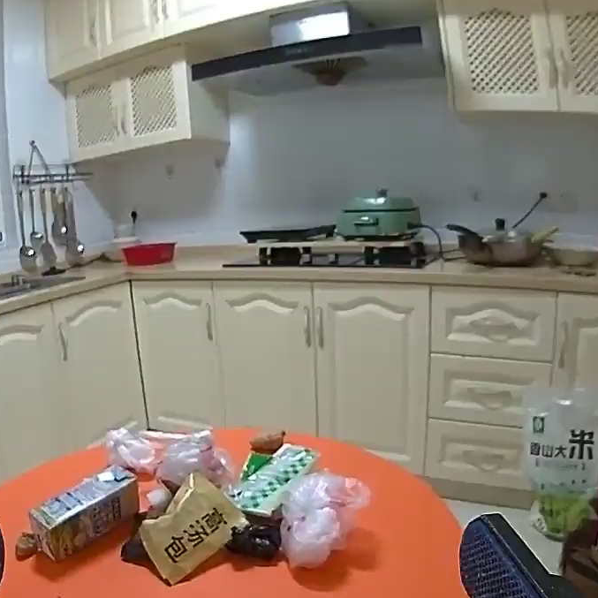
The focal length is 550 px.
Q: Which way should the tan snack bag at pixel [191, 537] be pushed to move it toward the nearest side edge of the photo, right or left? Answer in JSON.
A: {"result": "left"}
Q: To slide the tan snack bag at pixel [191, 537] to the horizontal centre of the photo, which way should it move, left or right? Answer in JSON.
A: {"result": "right"}
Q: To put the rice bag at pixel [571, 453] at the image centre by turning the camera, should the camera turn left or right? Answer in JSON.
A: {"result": "right"}
